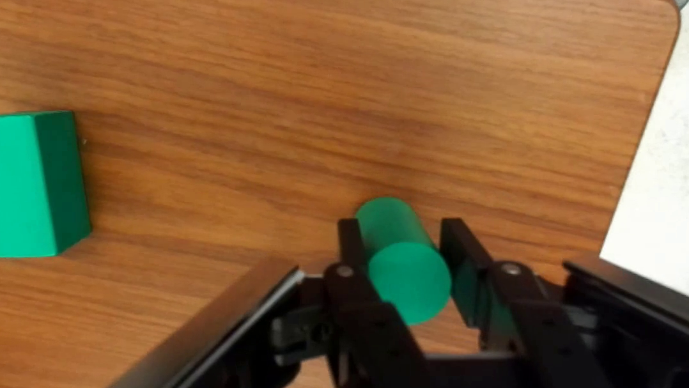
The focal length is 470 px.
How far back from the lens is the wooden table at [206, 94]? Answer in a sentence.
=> The estimated depth of the wooden table at [206, 94] from the camera is 20 centimetres.
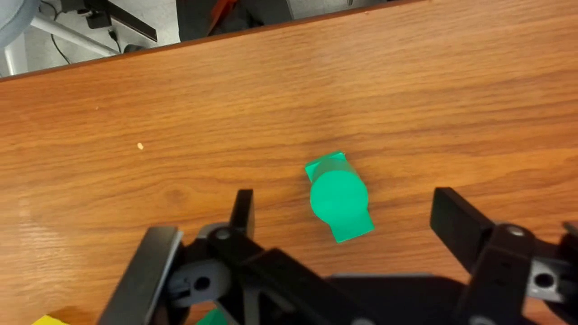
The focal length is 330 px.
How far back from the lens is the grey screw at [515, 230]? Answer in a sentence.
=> The estimated depth of the grey screw at [515, 230] from the camera is 12 centimetres.
